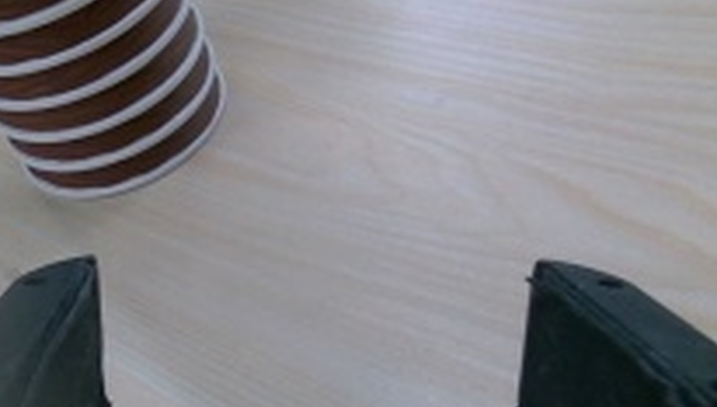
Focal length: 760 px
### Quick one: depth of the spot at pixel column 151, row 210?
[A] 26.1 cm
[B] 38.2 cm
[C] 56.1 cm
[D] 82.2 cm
A

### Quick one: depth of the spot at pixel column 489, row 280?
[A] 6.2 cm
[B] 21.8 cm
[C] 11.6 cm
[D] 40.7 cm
B

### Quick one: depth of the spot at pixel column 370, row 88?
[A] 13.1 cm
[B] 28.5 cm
B

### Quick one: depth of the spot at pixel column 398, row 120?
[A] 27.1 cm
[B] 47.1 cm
A

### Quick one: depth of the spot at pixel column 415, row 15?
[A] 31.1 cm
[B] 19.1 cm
A

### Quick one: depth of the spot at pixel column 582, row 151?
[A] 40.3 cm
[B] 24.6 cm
B

